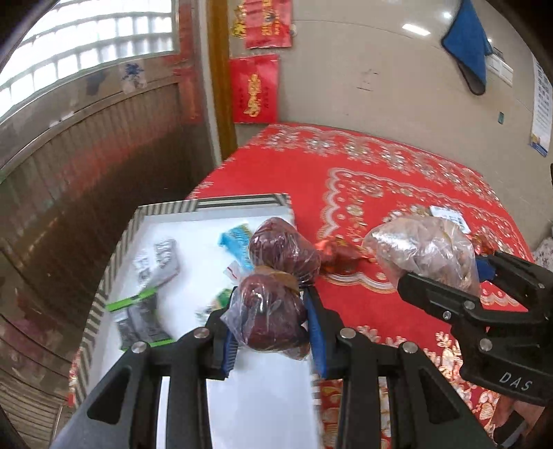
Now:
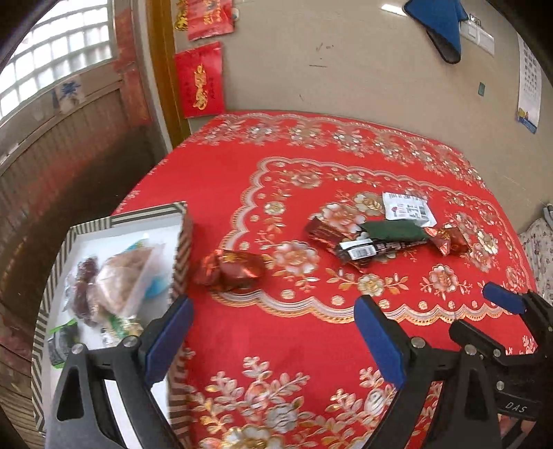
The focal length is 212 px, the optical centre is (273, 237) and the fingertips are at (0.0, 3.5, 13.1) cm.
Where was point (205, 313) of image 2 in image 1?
[320, 289]
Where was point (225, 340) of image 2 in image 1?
[342, 310]
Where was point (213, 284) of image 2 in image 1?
[329, 265]
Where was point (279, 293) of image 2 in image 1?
[375, 275]
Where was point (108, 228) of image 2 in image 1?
[190, 212]
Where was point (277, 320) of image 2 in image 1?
[378, 296]
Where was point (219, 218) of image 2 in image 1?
[309, 214]
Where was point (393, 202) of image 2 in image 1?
[439, 213]
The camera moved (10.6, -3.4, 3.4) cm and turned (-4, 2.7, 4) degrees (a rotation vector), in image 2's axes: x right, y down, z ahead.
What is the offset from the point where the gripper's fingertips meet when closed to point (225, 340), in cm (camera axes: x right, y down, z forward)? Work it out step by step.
Same point in image 1: (342, 310)
Lens distortion: too large to triangulate
Depth: about 17.2 cm
Right of the camera: about -4.3 cm
Down from the camera: about 9.2 cm
From the fingertips = (right, down, depth) - fingertips = (-4.3, 9.2, 17.2) - (0.0, 3.5, 13.1) = (-4.3, 5.7, 4.1) cm
Between the fingers? no
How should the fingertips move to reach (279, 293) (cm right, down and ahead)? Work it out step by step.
Same point in image 1: (375, 275)
Lens distortion: too large to triangulate
Depth: about 20.2 cm
Right of the camera = (x - centre x) * depth / focal length = (279 - 273) * 20.2 / 212 = 0.6 cm
Down from the camera = (y - centre y) * depth / focal length = (293 - 237) * 20.2 / 212 = 5.3 cm
From the fingertips = (right, down, depth) - fingertips = (0.6, 5.3, 20.2) - (0.0, 3.5, 13.1) = (0.6, 1.8, 7.1) cm
Between the fingers? no
